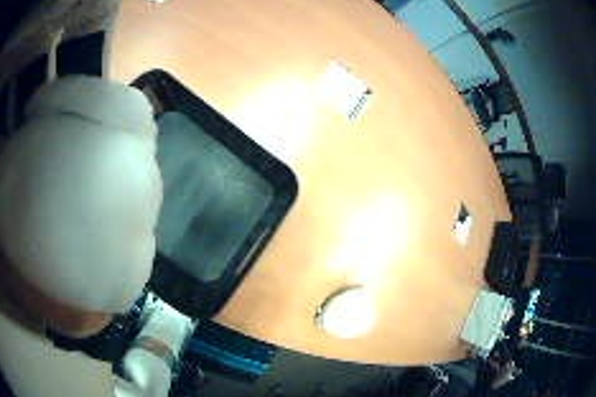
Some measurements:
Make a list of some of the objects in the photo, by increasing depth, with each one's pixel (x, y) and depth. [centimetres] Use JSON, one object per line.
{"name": "white round object", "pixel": [350, 311], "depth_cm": 40.1}
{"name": "white paper card", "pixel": [345, 92], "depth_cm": 50.8}
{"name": "white paper card", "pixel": [462, 227], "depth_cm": 74.1}

